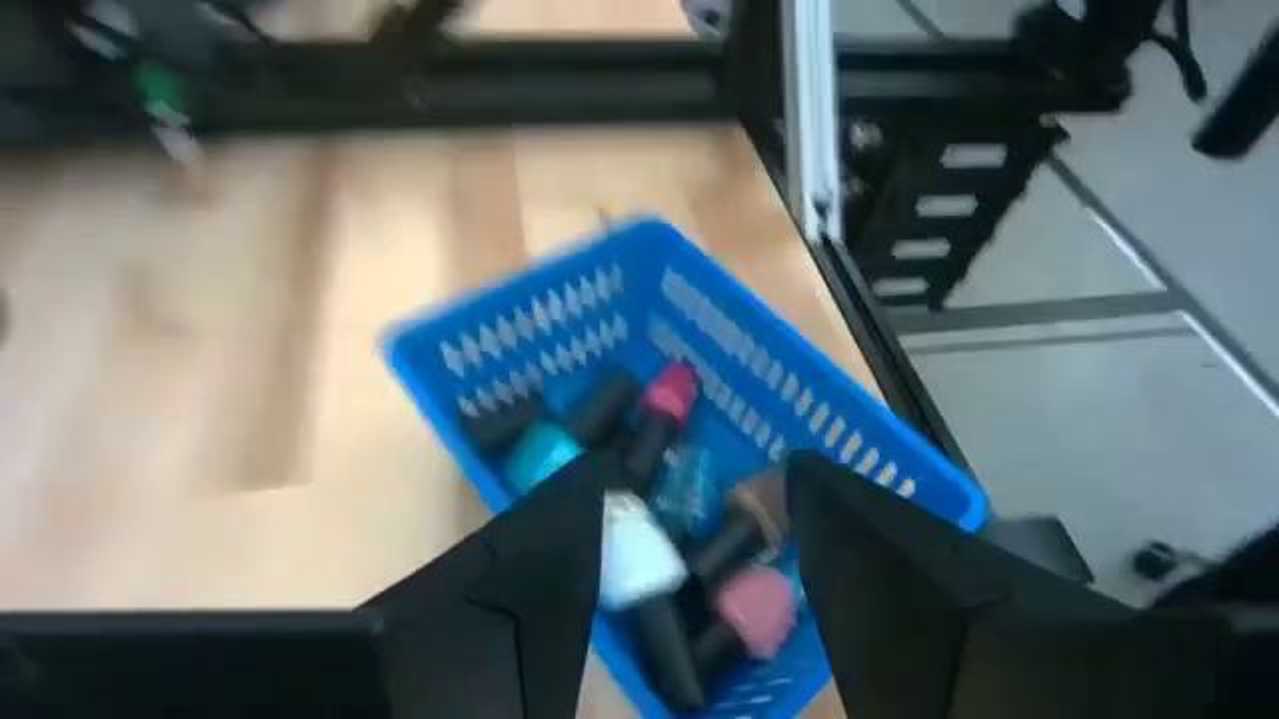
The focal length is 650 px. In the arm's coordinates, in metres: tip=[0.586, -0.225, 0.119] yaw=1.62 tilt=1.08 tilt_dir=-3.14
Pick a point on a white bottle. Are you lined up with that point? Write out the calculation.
White bottle: at (640, 560)
Going straight down, the gripper lands at: (651, 670)
Offset right in the image ~ -0.005 m
Offset up in the image ~ 0.027 m
Image right, in the arm's axes = (cos(yaw), sin(yaw)) = (cos(1.62), sin(1.62)) = (-0.049, 0.999)
Image up, in the arm's axes = (-sin(yaw), cos(yaw)) = (-0.999, -0.049)
Move = offset right * image right + offset up * image up = -0.005 * (-0.049, 0.999) + 0.027 * (-0.999, -0.049) = (-0.027, -0.006) m
Goal = tip + move = (0.586, -0.225) + (-0.027, -0.006) = (0.559, -0.231) m
Distance to move = sqrt((-0.027)**2 + (-0.006)**2) = 0.028 m
Lined up (within 0.02 m)? 0.028 >= 0.02, so no
